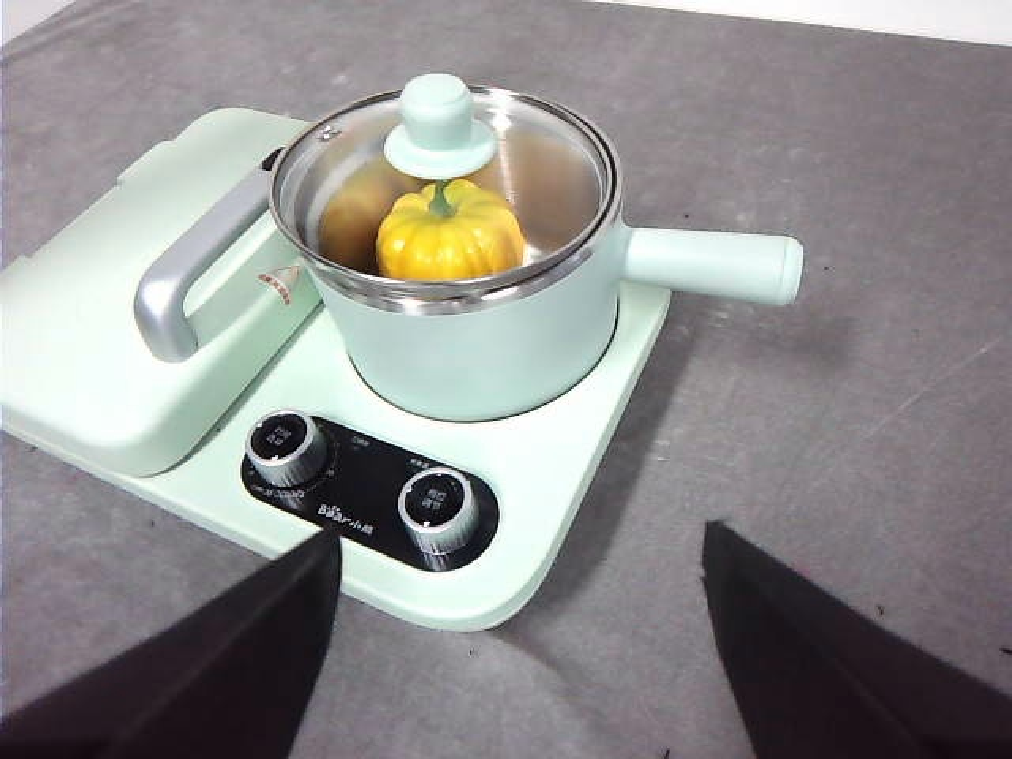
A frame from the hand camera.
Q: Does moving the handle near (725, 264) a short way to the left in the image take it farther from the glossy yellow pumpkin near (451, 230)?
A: no
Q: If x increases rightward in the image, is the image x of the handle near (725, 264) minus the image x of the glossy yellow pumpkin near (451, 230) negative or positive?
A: positive
